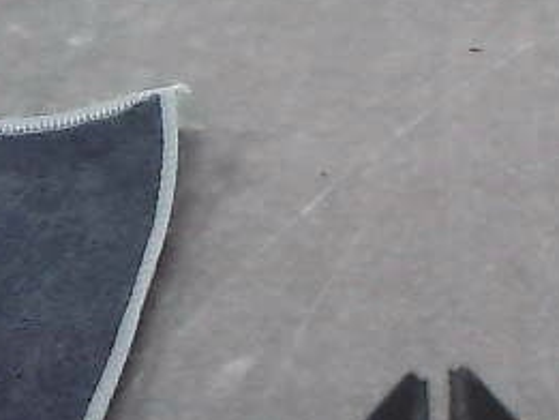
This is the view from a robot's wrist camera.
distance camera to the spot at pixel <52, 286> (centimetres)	32.8
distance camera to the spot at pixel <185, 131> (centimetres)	40.2
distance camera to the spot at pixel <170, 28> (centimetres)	48.0
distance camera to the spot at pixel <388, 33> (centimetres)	46.1
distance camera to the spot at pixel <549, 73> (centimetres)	41.5
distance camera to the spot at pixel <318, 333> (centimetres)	29.7
